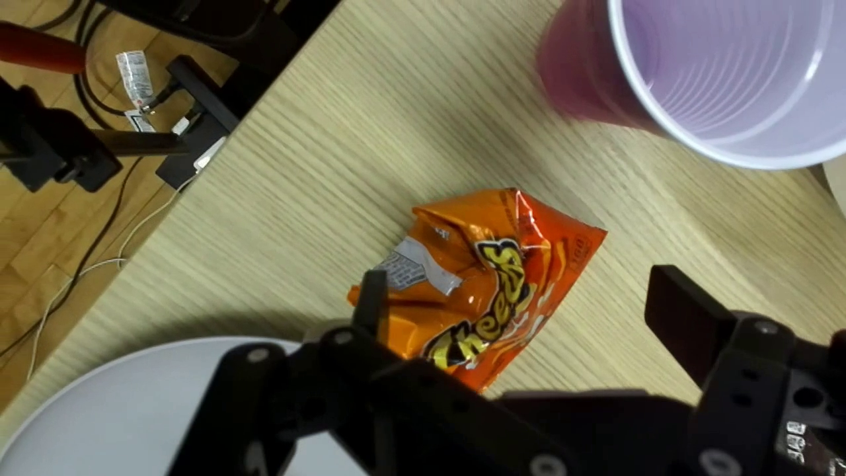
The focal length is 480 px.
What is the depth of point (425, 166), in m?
0.240
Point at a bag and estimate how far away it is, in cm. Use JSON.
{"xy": [475, 277], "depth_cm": 20.5}
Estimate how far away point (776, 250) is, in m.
0.258
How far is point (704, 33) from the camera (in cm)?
19.5
